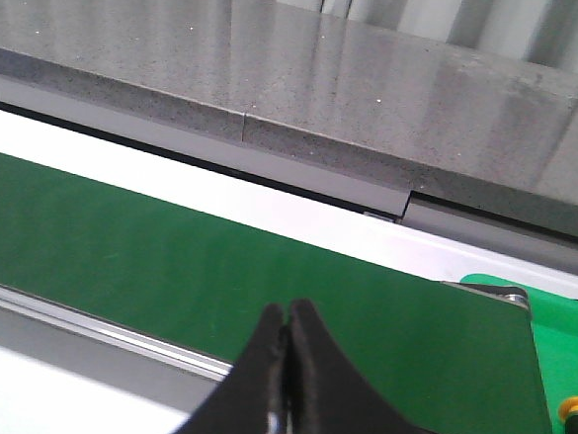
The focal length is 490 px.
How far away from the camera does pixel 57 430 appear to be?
341 mm

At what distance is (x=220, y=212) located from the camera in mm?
572

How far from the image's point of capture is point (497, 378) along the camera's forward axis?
1.178 feet

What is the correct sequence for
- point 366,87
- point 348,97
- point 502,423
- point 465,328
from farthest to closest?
point 366,87 > point 348,97 > point 465,328 > point 502,423

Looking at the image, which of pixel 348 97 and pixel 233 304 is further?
pixel 348 97

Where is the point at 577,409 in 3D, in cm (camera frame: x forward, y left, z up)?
(39.5, -22.9, -15.3)

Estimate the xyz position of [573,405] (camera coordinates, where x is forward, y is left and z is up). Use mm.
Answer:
(401, -230, -152)

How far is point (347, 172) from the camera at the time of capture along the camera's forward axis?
0.599 metres

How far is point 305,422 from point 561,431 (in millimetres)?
431

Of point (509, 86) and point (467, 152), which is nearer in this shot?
point (467, 152)

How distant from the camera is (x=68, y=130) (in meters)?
0.658

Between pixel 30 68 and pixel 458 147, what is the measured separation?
0.554 meters

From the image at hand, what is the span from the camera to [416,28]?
106.4cm

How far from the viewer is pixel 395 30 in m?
1.072

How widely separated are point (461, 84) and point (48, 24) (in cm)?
65.7

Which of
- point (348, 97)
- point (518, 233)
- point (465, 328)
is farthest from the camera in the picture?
point (348, 97)

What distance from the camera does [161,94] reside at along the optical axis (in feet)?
1.945

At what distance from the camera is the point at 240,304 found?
373 mm

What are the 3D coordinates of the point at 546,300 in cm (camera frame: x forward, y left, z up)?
(50.1, -26.1, -8.4)

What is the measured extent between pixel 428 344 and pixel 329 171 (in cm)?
28.5

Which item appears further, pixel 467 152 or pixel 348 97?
pixel 348 97

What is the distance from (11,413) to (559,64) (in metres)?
1.152
